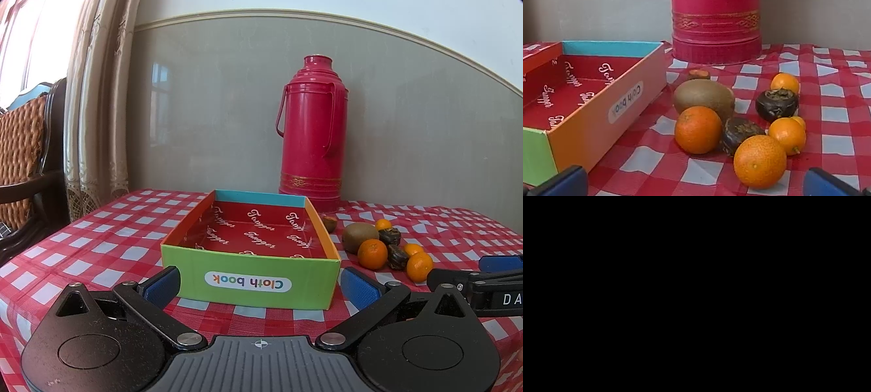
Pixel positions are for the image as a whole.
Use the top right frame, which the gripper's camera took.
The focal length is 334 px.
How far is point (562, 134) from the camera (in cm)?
22.7
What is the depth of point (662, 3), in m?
0.663
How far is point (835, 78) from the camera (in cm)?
42.4
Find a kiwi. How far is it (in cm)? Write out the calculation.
Pixel: (704, 98)
Endpoints: (674, 91), (735, 105)
Size in the image = √((735 - 674)² + (105 - 91)²) = 63 px
Real size ≈ 6.0 cm
Depth = focal length × real size / size in the image = 334 × 6.0 / 63 = 31.8 cm
